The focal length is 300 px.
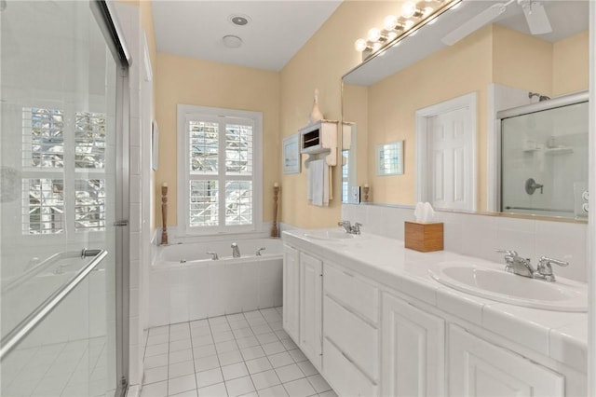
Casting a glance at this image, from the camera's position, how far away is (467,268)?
4.10ft

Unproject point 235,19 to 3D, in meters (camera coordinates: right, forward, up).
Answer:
(-0.58, 2.80, 1.65)

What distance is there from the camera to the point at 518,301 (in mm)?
841

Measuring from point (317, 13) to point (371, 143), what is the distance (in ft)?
4.60

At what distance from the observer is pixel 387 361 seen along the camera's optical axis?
3.97 ft

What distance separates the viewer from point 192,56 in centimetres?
357

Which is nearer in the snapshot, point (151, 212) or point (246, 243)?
point (151, 212)

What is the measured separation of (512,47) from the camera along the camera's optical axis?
1317 millimetres

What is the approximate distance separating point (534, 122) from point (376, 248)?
0.89 m

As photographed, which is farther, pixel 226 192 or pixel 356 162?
pixel 226 192

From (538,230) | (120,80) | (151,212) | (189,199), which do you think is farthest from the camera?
(189,199)

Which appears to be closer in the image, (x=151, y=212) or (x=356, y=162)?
(x=356, y=162)

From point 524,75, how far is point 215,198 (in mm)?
3258

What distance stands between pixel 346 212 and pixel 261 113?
83.8 inches

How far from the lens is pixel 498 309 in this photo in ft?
2.67

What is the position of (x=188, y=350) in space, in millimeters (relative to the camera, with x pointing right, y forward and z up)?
(-783, 2180, -1090)

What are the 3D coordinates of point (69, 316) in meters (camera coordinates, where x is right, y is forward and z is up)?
(-0.74, 0.99, -0.38)

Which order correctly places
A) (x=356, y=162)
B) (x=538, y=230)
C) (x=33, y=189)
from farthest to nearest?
(x=356, y=162)
(x=538, y=230)
(x=33, y=189)

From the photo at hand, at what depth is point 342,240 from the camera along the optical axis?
190 cm

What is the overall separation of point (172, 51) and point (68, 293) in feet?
10.8

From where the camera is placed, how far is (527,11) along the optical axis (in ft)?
4.19

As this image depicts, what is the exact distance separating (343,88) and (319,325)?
1.84m

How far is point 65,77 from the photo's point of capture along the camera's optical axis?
0.96m
